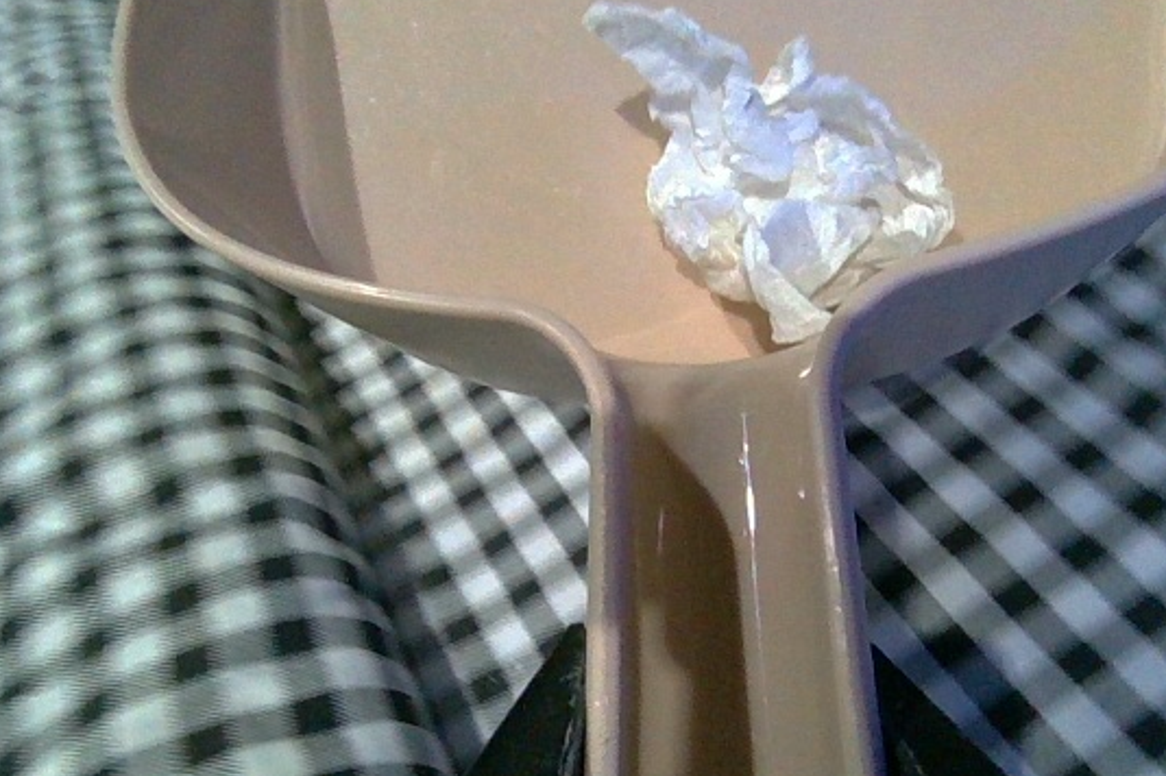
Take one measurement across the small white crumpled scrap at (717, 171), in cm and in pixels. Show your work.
Physical span: about 4.3 cm
Edge pixels: (661, 228), (816, 72)
Span in the image = sqrt((816 - 661)^2 + (228 - 72)^2) = 220 px
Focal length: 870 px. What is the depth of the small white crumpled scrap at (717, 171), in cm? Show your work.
Distance = focal length * physical span / span in the image = 870 * 4.3 / 220 = 17.0 cm
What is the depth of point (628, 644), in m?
0.087
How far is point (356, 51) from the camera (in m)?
0.204
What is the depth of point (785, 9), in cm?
18.0
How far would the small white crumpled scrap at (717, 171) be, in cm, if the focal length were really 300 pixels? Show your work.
Distance = focal length * physical span / span in the image = 300 * 4.3 / 220 = 5.9 cm
